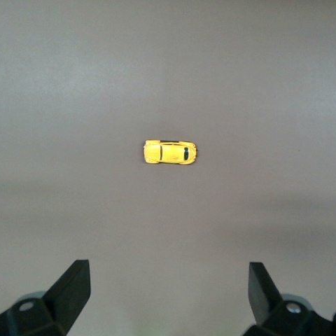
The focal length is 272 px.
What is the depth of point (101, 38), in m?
0.528
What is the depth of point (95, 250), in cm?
60.7
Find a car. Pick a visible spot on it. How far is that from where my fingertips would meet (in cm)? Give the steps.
Where the fingertips would meet: at (171, 267), depth ~ 16.4 cm
Car: at (171, 152), depth ~ 53.1 cm
Ahead = object depth - fingertip depth = 53.1 - 16.4 = 36.7 cm
Right of the fingertips ~ -2.5 cm
Down from the fingertips ~ -9.3 cm
Straight-line distance = sqrt(ahead**2 + right**2 + down**2) = sqrt(36.7**2 + (-2.5)**2 + (-9.3)**2) = 37.9 cm
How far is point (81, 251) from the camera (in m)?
0.609
